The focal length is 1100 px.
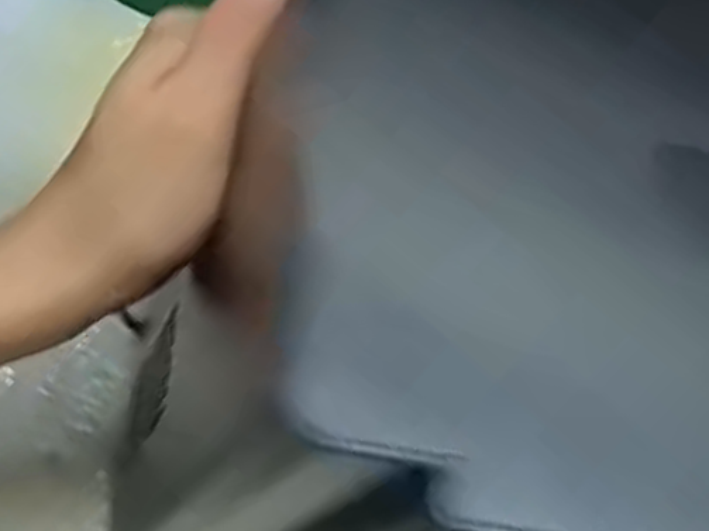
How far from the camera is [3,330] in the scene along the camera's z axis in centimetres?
32.0

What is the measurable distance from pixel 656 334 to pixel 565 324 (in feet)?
0.062

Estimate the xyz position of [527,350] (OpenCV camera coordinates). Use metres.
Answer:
(0.038, 0.019, 0.260)

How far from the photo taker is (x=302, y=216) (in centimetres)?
25.4

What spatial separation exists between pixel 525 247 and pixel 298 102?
61mm

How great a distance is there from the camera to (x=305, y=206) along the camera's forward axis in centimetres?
25.3

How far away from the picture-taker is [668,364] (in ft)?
0.838

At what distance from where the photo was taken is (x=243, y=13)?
298 millimetres

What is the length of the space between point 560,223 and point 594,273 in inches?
0.52

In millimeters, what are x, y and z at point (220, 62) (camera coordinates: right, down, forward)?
(-37, -56, 299)

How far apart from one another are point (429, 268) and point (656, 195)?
51 millimetres

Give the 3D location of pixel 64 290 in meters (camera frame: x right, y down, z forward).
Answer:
(-0.084, 0.008, 0.314)

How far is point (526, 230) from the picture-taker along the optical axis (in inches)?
10.14

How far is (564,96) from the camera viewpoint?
0.820ft

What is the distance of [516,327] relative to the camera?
0.260 m

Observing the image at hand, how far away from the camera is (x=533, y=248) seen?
258 mm

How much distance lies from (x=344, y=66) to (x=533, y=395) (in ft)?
0.280
